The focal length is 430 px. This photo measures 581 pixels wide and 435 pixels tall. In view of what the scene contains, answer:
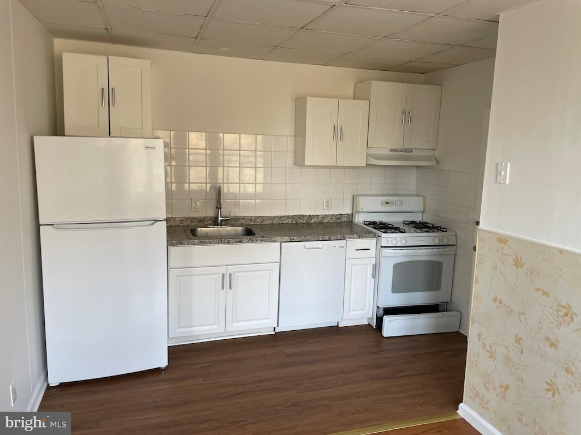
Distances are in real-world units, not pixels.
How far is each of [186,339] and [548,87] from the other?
293cm

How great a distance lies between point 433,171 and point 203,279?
2.40m

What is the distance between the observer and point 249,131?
3.88 metres

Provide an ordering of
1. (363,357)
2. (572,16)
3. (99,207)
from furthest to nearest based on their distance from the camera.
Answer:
(363,357), (99,207), (572,16)

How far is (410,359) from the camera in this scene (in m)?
3.31

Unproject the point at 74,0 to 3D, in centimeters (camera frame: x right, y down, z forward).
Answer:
(-117, -117, 235)

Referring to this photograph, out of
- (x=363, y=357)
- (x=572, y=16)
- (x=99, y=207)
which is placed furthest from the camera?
(x=363, y=357)

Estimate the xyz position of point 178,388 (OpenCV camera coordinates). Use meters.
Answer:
(-0.73, 1.12, 2.83)

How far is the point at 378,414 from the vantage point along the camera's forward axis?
2.61 meters

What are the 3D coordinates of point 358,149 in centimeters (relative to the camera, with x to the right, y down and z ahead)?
(62, -61, 392)

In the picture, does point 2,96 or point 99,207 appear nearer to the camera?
point 2,96

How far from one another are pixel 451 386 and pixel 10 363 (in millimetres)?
2638

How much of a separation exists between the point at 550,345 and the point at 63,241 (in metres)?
2.71

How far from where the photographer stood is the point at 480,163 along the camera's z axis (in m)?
3.57

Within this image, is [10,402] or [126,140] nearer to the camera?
[10,402]

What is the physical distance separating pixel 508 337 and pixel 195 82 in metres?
2.97

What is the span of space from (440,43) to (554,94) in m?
1.19

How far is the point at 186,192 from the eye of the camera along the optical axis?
12.3ft

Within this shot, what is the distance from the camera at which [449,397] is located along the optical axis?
282 cm

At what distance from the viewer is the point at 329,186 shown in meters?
4.19

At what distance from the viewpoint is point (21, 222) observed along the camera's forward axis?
2365 millimetres

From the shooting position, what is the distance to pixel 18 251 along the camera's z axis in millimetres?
2312
